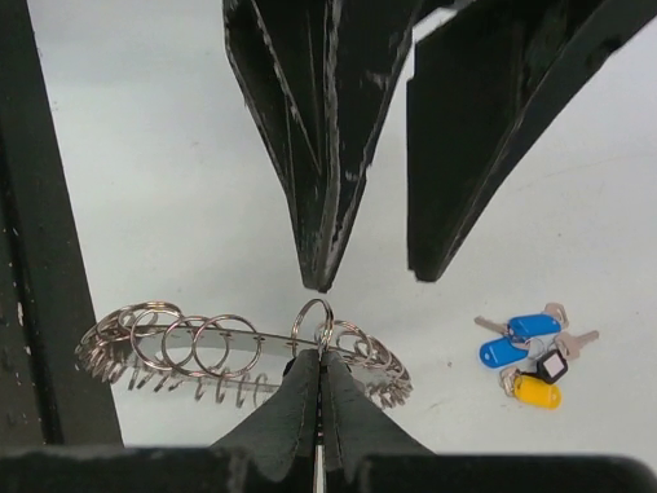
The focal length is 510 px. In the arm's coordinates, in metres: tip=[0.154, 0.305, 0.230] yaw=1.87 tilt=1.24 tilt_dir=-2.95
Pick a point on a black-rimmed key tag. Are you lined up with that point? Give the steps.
Black-rimmed key tag: at (552, 364)
Going straight down, the gripper lands at: (231, 426)
Gap right in the image ~ 0.263 m
Gap up in the image ~ 0.057 m
Image right, in the arm's axes = (cos(yaw), sin(yaw)) = (cos(1.87), sin(1.87)) = (-0.295, 0.956)
Image up, in the arm's axes = (-sin(yaw), cos(yaw)) = (-0.956, -0.295)
Move = gap right * image right + gap up * image up = 0.263 * (-0.295, 0.956) + 0.057 * (-0.956, -0.295) = (-0.132, 0.235) m
New position = tip + move = (0.154, 0.305) + (-0.132, 0.235) = (0.022, 0.540) m
Length of the move = sqrt((-0.132)**2 + 0.235**2) = 0.270 m
Lined up (within 0.02 m)? 0.270 >= 0.02, so no
